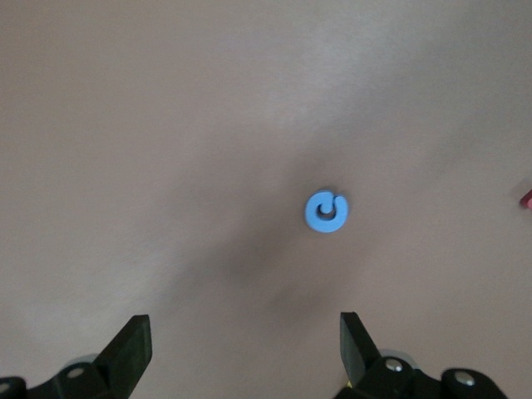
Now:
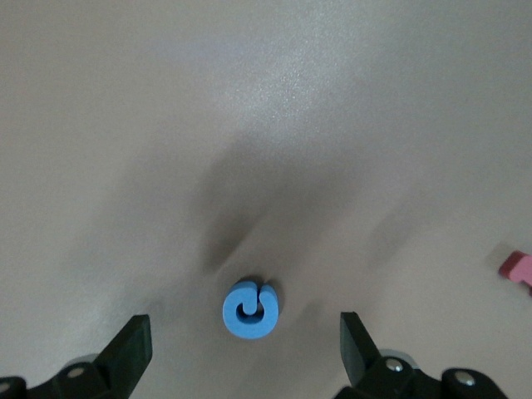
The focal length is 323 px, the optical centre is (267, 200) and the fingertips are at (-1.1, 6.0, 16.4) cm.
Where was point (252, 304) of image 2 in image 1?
[329, 205]
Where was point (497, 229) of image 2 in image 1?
[523, 167]
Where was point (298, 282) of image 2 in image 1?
[365, 193]
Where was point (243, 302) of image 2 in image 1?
[322, 203]
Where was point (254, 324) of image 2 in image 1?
[328, 221]
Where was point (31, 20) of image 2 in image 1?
out of view
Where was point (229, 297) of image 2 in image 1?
[311, 198]
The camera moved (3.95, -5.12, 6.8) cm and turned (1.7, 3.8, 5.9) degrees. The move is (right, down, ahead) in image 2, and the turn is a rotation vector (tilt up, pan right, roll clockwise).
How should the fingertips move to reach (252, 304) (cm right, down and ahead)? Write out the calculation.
In image 1: (329, 205)
Lens distortion: small
Without the rotation = (329, 205) rotated by (-1.7, -3.8, -5.9) degrees = (308, 209)
Shift in y = 209 - 304 = -95 px
Pixels from centre = 209 - 200 = 9 px
Depth = (focal length * move down - pixels from centre * move ahead) / shift = (323 * (-5.12) - 9 * 6.8) / (-95) = (-1653.76 - 61.2) / (-95) = -1714.96 / (-95) = 18.1 cm
Right of the camera = (x - centre x) * depth / focal length = (252 - 267) * 18.1 / 323 = -0.8 cm
Down from the camera = (y - centre y) * depth / focal length = (304 - 200) * 18.1 / 323 = 5.8 cm
Offset = (right, down, depth) - fingertips = (-0.8, 5.8, 18.1) - (-1.1, 6.0, 16.4) = (0.3, -0.2, 1.7) cm
Between the fingers? no
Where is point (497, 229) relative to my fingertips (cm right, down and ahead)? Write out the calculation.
In image 1: (523, 167)
Lens distortion: small
Without the rotation = (523, 167) rotated by (-1.7, -3.8, -5.9) degrees = (485, 154)
Shift in y = 154 - 229 = -75 px
Pixels from centre = 154 - 200 = -46 px
Depth = (focal length * move down - pixels from centre * move ahead) / shift = (323 * (-5.12) - (-46) * 6.8) / (-75) = (-1653.76 - (-312.8)) / (-75) = -1340.96 / (-75) = 17.9 cm
Right of the camera ~ 12.9 cm
Down from the camera ~ 1.6 cm
Offset = (right, down, depth) - fingertips = (12.9, 1.6, 17.9) - (-1.1, 6.0, 16.4) = (14.0, -4.4, 1.5) cm
Between the fingers? no
